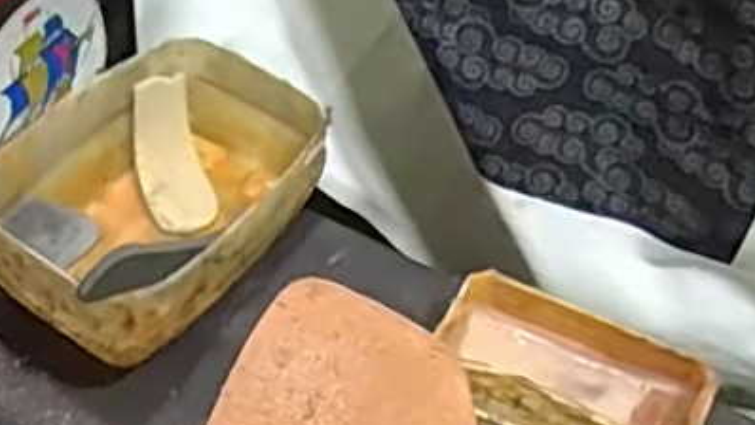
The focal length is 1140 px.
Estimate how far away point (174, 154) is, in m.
0.633
